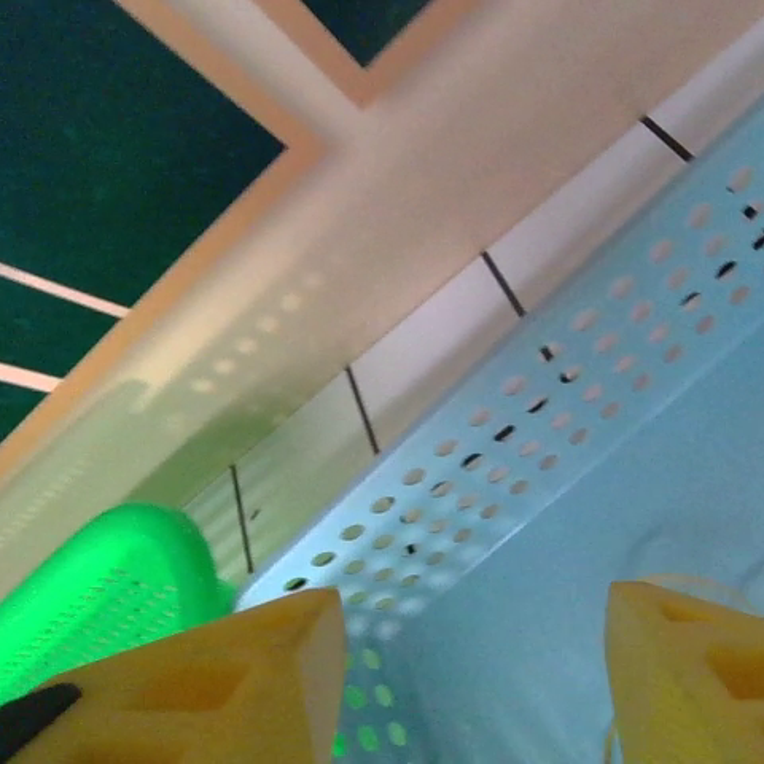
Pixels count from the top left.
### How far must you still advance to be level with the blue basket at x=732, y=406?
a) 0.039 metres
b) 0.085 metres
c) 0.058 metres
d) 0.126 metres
d

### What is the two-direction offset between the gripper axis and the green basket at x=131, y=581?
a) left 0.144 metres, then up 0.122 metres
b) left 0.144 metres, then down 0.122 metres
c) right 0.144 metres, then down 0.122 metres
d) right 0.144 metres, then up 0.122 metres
b

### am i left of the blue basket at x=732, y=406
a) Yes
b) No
a

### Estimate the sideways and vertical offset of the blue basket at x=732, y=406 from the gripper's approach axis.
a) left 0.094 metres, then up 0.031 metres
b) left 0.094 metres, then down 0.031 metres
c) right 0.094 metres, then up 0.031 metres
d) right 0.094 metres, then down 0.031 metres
d

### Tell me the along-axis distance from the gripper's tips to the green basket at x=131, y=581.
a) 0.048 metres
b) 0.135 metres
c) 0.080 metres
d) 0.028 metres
b

